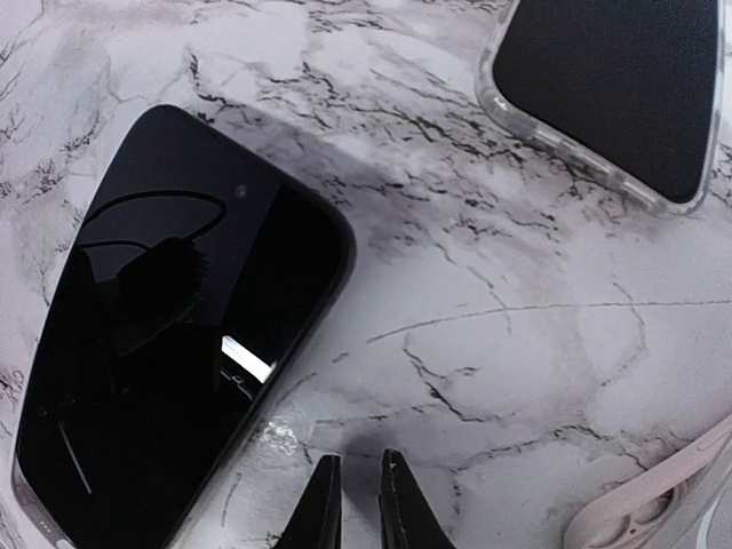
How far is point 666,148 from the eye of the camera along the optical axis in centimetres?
8.1

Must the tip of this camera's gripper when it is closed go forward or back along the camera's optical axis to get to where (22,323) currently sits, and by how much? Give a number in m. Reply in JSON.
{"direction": "forward", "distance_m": 0.018}

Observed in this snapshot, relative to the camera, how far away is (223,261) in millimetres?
81

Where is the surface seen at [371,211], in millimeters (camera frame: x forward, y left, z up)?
(100, -4, 15)

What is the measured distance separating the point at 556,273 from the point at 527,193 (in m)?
0.022

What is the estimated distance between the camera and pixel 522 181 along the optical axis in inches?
3.78

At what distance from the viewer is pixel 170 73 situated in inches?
4.28

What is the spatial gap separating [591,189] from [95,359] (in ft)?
0.466

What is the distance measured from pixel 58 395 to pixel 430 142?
130mm

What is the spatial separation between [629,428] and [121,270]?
0.145m

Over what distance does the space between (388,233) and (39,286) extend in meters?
0.125

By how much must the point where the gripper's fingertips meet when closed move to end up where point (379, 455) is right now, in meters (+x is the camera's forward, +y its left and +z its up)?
(0.003, -0.005, 0.003)

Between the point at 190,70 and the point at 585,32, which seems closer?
the point at 585,32

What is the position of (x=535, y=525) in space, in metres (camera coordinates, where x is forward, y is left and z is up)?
(0.091, -0.052, -0.074)

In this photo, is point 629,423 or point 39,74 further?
point 39,74

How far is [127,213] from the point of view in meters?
0.087

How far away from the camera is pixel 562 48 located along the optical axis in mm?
86

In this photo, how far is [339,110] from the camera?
102 mm

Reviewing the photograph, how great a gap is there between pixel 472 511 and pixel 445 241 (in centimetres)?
7.5

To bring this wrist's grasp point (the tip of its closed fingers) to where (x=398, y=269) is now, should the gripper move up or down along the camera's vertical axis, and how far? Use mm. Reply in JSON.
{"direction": "up", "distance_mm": 52}

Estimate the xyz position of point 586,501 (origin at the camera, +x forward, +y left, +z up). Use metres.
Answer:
(0.089, -0.068, -0.068)

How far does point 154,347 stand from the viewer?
84mm

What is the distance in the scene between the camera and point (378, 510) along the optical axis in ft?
0.315

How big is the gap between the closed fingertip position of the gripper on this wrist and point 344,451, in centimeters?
0.7
